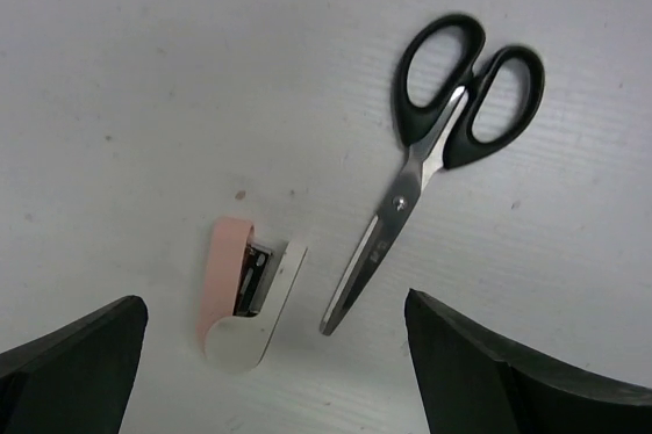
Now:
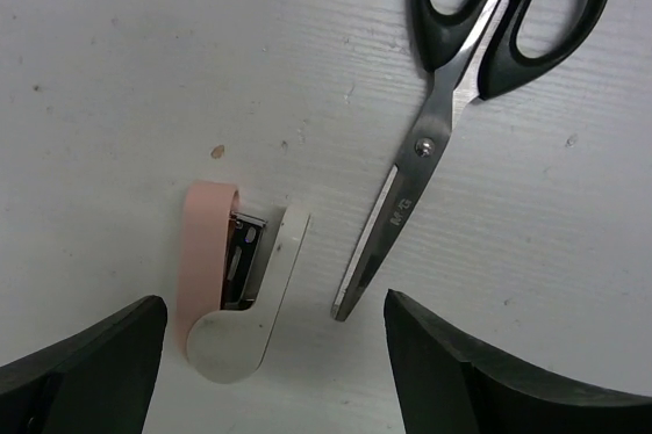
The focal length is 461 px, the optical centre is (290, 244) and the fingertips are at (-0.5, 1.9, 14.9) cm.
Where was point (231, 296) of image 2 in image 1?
[242, 306]
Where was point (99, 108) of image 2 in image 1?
[153, 156]
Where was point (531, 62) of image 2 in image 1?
[484, 143]
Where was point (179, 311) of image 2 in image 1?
[201, 315]
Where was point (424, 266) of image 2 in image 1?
[396, 296]
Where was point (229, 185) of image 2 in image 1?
[247, 221]
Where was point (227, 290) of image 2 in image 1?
[239, 301]
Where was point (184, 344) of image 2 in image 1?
[202, 340]
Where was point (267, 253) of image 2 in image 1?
[272, 275]
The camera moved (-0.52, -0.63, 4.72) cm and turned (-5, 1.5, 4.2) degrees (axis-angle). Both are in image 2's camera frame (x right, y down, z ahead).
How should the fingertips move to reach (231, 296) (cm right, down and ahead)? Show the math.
In image 1: (242, 306)
Lens distortion: small
Corrected for the turn = (242, 306) rotated by (5, -1.5, -4.2) degrees = (233, 269)
Disparity in y = 269 - 296 = -27 px
Pixels from centre = 269 - 244 = 25 px
Depth = (focal length * move down - pixels from centre * move ahead) / disparity = (461 * (-0.63) - 25 * 4.72) / (-27) = (-290.43 - 118) / (-27) = -408.43 / (-27) = 15.1 cm
Right of the camera = (x - centre x) * depth / focal length = (231 - 290) * 15.1 / 461 = -1.9 cm
Down from the camera = (y - centre y) * depth / focal length = (296 - 244) * 15.1 / 461 = 1.7 cm
From the fingertips = (right, down, depth) - fingertips = (-1.9, 1.7, 15.1) - (-0.5, 1.9, 14.9) = (-1.4, -0.2, 0.2) cm
Between the fingers? yes
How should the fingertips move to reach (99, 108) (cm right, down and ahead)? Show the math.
In image 1: (153, 156)
Lens distortion: small
Corrected for the turn = (153, 156) rotated by (5, -1.5, -4.2) degrees = (129, 124)
Disparity in x = 129 - 99 = 30 px
Pixels from centre = 129 - 290 = -161 px
Depth = (focal length * move right - pixels from centre * move ahead) / disparity = (461 * (-0.52) - (-161) * 4.72) / 30 = (-239.72 - (-759.92)) / 30 = 520.2 / 30 = 17.3 cm
Right of the camera = (x - centre x) * depth / focal length = (99 - 290) * 17.3 / 461 = -7.2 cm
Down from the camera = (y - centre y) * depth / focal length = (108 - 244) * 17.3 / 461 = -5.1 cm
From the fingertips = (right, down, depth) - fingertips = (-7.2, -5.1, 17.3) - (-0.5, 1.9, 14.9) = (-6.7, -7.0, 2.4) cm
Between the fingers? no
